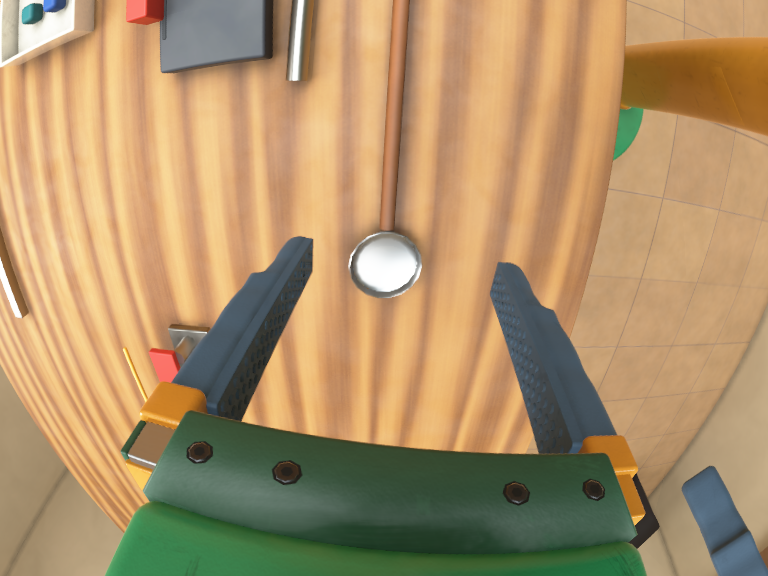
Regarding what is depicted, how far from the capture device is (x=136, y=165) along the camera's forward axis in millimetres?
286

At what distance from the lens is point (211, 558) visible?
38mm

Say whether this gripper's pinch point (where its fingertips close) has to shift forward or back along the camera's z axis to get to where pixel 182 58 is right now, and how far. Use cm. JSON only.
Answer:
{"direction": "forward", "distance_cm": 5.7}

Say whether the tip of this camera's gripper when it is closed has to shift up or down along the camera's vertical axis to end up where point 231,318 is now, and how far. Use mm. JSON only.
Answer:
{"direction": "down", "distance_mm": 18}

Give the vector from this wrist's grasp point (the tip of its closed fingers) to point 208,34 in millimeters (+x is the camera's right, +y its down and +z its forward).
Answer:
(-136, -175, 49)

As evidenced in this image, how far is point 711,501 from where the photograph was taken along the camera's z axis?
0.319 feet

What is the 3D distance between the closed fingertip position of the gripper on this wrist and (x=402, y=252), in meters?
0.147

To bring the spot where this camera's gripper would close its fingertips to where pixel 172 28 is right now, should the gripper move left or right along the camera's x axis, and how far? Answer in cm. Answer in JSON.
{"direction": "left", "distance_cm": 16.8}

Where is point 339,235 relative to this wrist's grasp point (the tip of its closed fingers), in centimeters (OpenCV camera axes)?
(-4.6, -3.4, 14.5)

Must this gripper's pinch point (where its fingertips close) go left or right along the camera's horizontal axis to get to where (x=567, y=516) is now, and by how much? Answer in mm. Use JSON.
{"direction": "right", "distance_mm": 21}

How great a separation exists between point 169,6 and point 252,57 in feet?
0.289

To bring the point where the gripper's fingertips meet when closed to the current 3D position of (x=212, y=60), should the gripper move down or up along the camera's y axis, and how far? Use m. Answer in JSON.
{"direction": "up", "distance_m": 0.156}

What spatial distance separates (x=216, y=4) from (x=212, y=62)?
0.046 metres

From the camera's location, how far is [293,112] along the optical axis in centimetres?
26.6

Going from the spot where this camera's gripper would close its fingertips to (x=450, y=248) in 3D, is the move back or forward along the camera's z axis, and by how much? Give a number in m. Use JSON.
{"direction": "forward", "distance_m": 0.146}

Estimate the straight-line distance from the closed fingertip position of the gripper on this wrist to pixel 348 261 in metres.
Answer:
0.162

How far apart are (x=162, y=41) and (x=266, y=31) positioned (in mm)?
86

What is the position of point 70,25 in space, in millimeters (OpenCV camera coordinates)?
(-293, -245, 212)

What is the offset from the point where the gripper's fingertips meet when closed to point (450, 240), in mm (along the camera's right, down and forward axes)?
(46, -29, 143)

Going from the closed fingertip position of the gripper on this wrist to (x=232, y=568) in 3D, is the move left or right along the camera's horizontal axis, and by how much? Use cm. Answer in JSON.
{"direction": "left", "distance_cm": 2.8}
